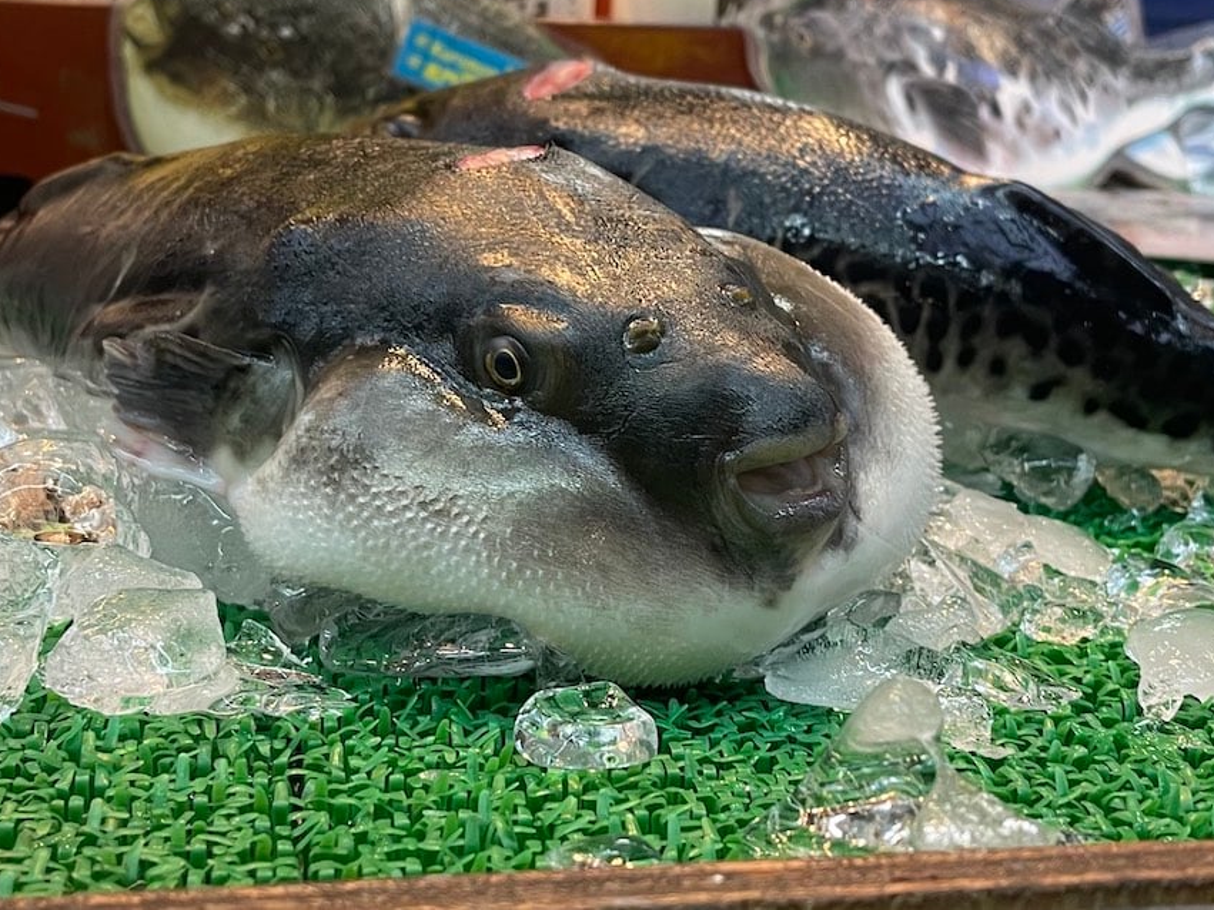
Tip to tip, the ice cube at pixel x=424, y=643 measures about 4.7 centimetres.
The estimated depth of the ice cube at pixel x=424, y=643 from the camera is 46.5 centimetres.
